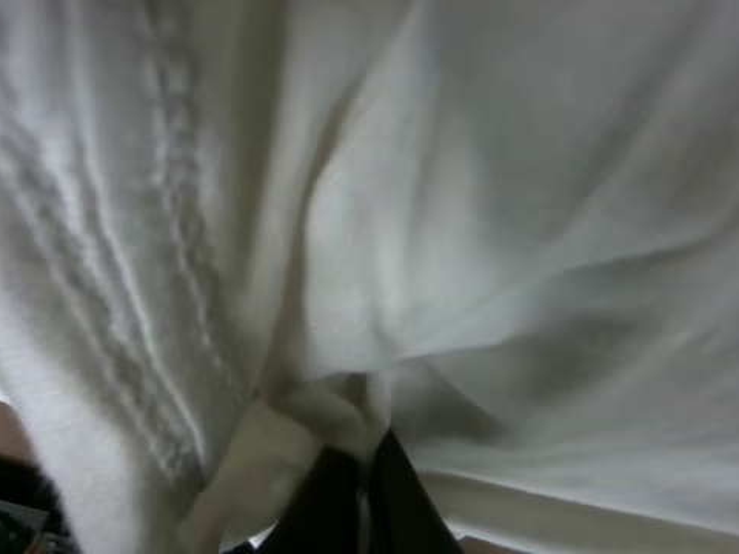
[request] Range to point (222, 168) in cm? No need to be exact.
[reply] around 9 centimeters
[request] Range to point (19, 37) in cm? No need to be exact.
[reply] around 8 centimeters
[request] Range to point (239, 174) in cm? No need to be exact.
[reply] around 9 centimeters
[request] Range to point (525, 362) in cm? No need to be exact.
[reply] around 11 centimeters
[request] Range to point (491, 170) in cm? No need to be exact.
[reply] around 8 centimeters
